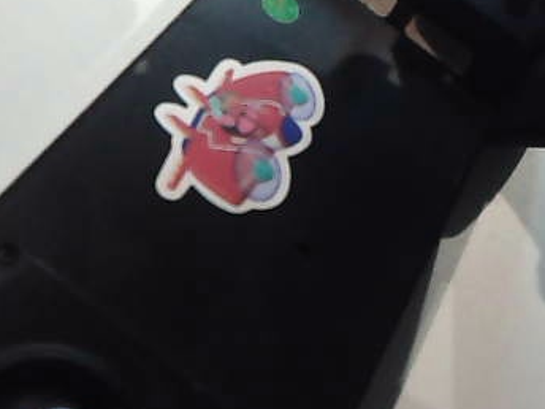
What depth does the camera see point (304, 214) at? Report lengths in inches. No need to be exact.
Somewhere near 6 in.
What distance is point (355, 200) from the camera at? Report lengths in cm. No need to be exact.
Approximately 17 cm.
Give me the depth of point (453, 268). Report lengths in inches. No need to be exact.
Depth: 8 in.
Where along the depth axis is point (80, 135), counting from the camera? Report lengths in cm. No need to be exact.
Close to 15 cm.
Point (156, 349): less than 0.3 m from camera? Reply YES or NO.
YES
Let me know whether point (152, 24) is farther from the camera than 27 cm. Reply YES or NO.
NO
